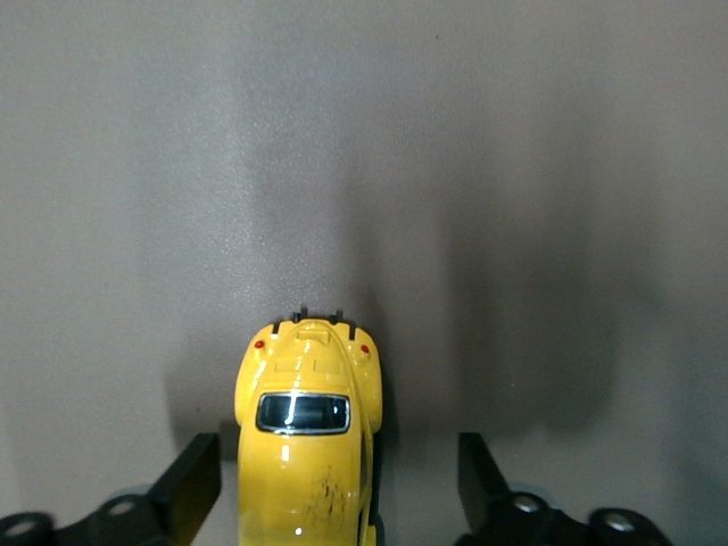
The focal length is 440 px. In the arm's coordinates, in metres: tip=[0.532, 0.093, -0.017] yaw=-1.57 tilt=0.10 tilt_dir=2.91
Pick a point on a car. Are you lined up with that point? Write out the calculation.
Car: pixel (305, 443)
Where the gripper would land: (339, 444)
Offset right in the picture ~ -0.004 m
Offset up in the picture ~ 0.027 m
Picture right, in the arm's axes = (cos(yaw), sin(yaw)) = (cos(-1.57), sin(-1.57)) = (0.001, -1.000)
Picture up, in the arm's axes = (-sin(yaw), cos(yaw)) = (1.000, 0.001)
Move = offset right * picture right + offset up * picture up = -0.004 * (0.001, -1.000) + 0.027 * (1.000, 0.001) = (0.027, 0.004) m
Target = tip + move = (0.532, 0.093) + (0.027, 0.004) = (0.559, 0.097) m
Distance to move = sqrt(0.027**2 + 0.004**2) = 0.027 m
Lined up (within 0.02 m)? 0.027 >= 0.02, so no
